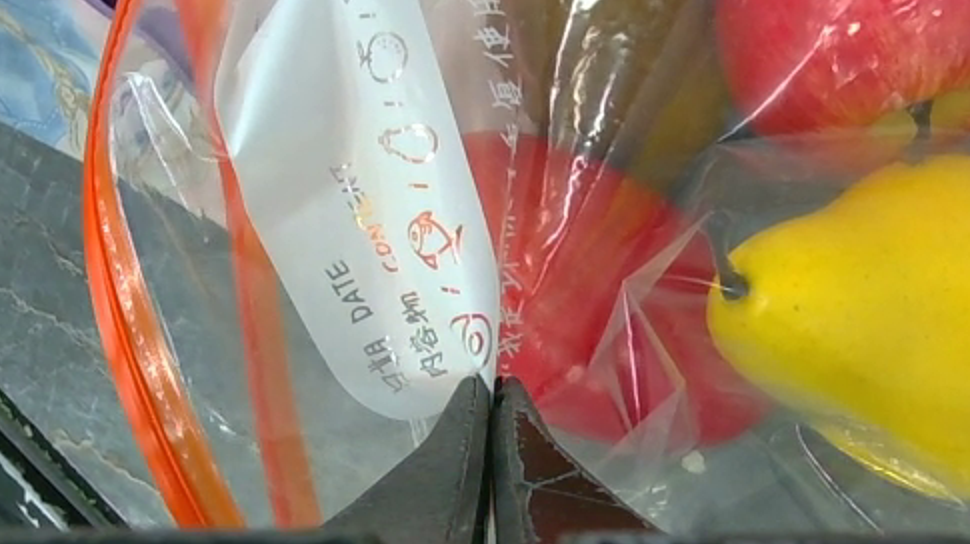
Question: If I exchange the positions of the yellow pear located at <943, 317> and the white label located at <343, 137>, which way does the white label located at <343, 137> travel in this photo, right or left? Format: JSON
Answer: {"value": "right"}

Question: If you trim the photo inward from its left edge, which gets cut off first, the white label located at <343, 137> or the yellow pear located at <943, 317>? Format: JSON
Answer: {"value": "the white label"}

